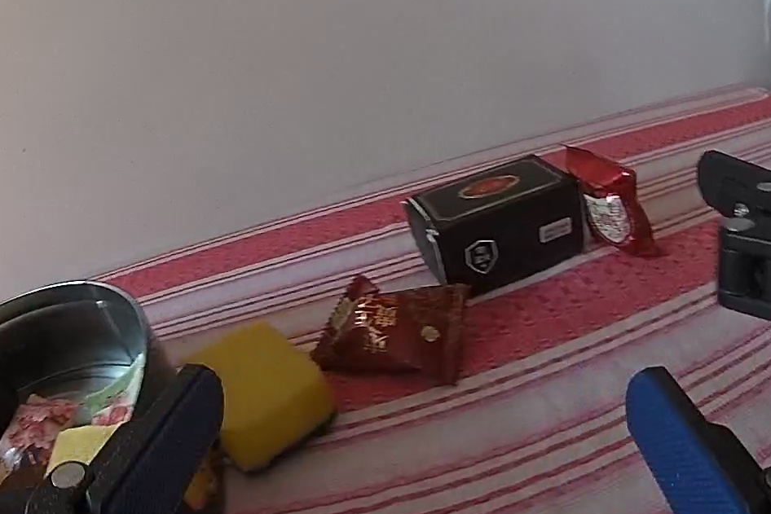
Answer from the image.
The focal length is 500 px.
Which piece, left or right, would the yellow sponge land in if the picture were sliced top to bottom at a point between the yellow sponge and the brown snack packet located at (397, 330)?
Left.
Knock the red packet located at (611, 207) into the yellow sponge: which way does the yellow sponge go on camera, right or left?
Left.
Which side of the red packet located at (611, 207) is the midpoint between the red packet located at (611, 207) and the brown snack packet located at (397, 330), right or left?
Left.
